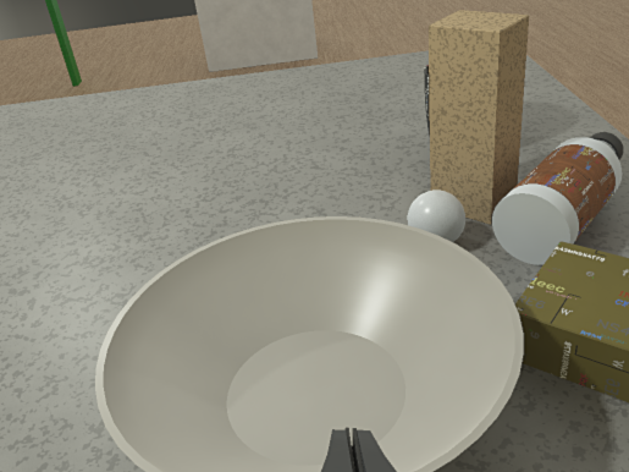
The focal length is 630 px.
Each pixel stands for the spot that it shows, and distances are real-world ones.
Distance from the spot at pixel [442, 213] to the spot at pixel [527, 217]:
5.7 cm
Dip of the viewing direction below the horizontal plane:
32 deg
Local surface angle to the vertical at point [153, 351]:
47 deg
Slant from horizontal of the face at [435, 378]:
37 deg
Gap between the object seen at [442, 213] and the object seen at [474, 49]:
2.2 cm
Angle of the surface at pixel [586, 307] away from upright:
90 deg
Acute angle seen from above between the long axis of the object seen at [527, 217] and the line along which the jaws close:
51 deg
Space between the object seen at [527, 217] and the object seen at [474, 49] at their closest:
1.6 cm
